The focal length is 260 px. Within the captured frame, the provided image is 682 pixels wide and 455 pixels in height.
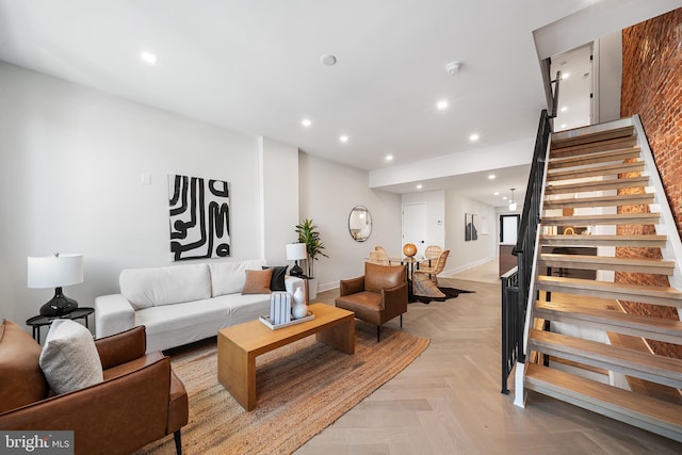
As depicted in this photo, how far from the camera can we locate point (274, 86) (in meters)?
2.85

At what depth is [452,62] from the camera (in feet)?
7.97

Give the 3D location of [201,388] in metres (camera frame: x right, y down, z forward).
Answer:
(-1.16, 1.35, 2.15)

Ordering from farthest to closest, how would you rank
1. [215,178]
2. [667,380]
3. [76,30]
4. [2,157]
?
[215,178]
[2,157]
[76,30]
[667,380]

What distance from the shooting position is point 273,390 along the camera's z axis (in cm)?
212

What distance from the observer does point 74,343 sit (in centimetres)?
123

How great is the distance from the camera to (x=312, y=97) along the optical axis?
10.0ft

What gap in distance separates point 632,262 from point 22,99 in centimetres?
591

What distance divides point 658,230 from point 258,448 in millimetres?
3880

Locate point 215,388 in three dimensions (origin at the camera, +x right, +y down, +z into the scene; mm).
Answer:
(-1049, 1348, 2152)

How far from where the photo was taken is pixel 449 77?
266cm

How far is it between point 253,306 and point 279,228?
5.64 feet

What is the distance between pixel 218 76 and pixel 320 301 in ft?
12.2

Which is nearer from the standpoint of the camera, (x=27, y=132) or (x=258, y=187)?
(x=27, y=132)

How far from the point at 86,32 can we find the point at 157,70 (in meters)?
0.54

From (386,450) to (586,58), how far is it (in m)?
5.31

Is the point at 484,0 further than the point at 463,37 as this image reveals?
No

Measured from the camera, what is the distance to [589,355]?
1874 mm

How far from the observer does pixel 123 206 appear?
3109 millimetres

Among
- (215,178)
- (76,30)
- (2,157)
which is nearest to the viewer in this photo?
(76,30)

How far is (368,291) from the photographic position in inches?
142

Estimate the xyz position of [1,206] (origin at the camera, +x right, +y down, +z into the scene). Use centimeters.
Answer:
(-323, -20, 245)

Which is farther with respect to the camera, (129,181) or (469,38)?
(129,181)
